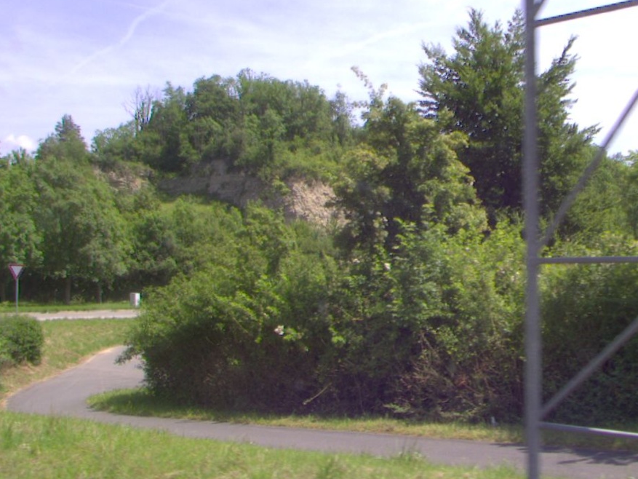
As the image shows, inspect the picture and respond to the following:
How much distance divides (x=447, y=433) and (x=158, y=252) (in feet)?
244

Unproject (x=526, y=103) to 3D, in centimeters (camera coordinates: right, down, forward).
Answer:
(88, -56, 299)

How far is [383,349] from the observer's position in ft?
47.6

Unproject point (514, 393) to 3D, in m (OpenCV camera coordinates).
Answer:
(3.72, 2.80, 13.05)

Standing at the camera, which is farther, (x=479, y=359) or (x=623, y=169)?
(x=479, y=359)

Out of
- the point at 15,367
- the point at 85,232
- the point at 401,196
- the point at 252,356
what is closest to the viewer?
the point at 401,196

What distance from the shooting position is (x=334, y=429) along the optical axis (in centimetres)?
1347

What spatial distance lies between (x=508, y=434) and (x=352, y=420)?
3.75 metres

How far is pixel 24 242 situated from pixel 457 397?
175 feet

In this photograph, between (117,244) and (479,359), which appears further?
(117,244)

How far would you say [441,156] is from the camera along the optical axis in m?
16.2

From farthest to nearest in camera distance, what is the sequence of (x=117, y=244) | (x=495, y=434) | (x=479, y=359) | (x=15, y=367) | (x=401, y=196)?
(x=117, y=244) → (x=15, y=367) → (x=401, y=196) → (x=479, y=359) → (x=495, y=434)

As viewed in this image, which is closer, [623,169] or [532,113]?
[532,113]

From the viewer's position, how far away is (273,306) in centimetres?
1718

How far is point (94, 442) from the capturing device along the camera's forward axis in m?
9.45

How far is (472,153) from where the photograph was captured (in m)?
24.5

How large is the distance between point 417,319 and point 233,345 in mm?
6752

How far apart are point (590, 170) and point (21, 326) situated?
102ft

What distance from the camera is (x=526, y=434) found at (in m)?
10.5

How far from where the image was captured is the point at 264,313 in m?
16.7

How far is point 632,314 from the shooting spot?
35.8 ft

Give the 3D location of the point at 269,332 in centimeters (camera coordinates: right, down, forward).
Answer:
(-114, 213, 1726)

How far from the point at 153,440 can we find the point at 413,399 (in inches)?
204
